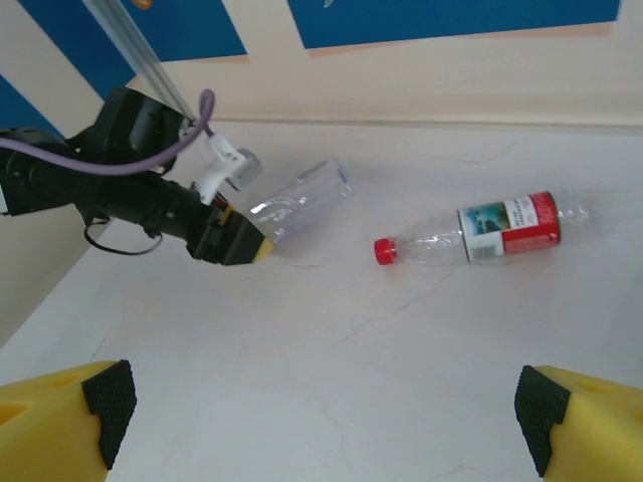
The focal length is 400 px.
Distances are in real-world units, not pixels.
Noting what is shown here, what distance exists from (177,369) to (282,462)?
0.19 meters

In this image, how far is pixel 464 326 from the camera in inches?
16.17

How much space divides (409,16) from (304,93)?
0.24m

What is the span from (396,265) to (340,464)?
226mm

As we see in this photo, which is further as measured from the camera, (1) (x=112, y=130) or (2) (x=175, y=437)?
(2) (x=175, y=437)

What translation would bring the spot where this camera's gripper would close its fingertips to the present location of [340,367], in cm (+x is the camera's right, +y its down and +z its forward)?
(2.1, 10.3, 33.4)

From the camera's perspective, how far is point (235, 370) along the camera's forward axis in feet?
1.54

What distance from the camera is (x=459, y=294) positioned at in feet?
1.42

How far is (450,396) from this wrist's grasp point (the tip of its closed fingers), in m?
0.33

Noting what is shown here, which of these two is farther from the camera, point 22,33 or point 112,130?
point 22,33

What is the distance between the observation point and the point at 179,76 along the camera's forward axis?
2.750 ft

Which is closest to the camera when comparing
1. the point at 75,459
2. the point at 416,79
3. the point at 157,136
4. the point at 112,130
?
the point at 75,459

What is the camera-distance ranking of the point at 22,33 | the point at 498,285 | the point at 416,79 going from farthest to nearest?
the point at 22,33, the point at 416,79, the point at 498,285

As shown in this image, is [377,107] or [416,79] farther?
[377,107]

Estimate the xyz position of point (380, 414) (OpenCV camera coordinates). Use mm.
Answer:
(60, 170, 385)

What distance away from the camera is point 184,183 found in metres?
0.75

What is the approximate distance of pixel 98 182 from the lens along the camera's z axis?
1.141 feet

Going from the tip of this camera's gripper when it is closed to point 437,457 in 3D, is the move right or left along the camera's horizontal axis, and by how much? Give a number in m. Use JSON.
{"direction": "right", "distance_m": 0.103}

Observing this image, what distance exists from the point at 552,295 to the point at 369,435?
231 mm

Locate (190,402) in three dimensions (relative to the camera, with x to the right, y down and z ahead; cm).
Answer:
(-15.2, 18.9, 46.1)

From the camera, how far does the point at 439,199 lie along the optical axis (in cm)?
52.3

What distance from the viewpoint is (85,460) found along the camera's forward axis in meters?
0.08

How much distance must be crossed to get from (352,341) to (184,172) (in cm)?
51.4

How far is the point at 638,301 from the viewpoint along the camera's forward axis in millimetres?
370

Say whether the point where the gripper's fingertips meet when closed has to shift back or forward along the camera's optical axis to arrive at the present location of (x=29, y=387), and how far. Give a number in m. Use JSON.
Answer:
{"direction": "back", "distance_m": 0.018}

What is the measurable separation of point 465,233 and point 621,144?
25.8 centimetres

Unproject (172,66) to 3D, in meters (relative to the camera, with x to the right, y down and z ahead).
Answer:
(-0.308, -0.366, 0.822)
